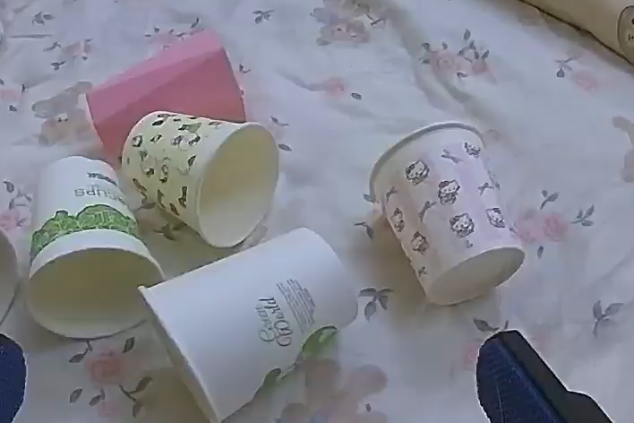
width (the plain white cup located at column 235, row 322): 5.5 centimetres
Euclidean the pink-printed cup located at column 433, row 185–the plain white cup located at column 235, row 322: 11.4 centimetres
